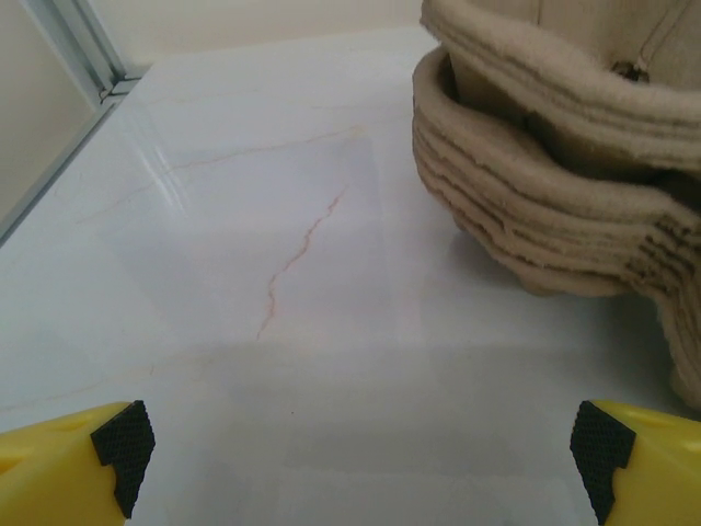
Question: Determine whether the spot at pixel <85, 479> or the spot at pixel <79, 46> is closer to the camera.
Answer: The spot at pixel <85, 479>

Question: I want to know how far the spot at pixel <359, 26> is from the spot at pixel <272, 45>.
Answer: 8.4 centimeters

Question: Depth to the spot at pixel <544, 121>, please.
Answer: 11.0 centimeters

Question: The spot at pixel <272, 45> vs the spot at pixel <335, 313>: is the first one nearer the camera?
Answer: No

